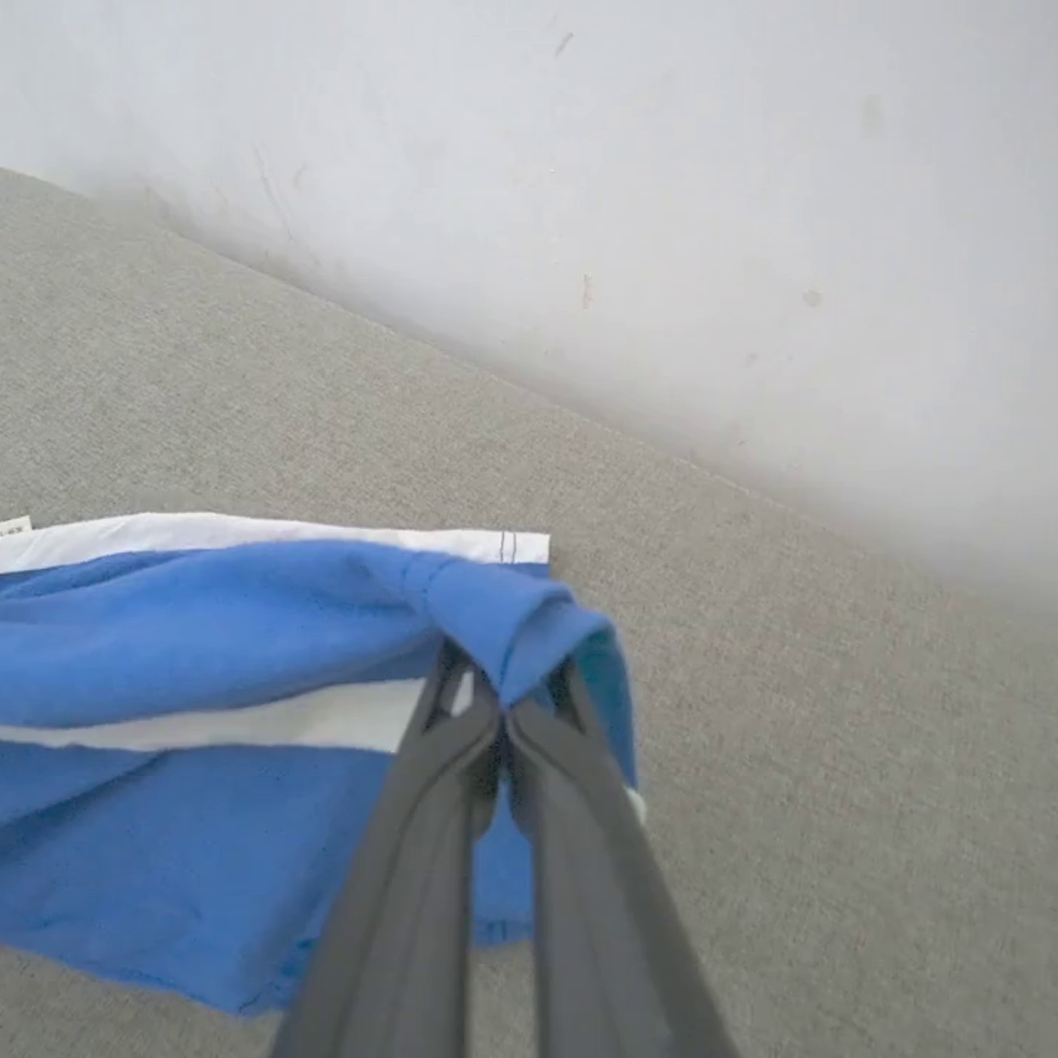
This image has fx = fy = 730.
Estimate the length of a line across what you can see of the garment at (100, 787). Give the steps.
Physical size ≈ 16.1 cm
Edge pixels: (100, 522), (100, 974)
Size in pixels = 974 - 522 = 452 px
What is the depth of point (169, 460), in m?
0.339
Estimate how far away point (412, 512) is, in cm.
32.8
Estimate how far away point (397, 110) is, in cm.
42.1
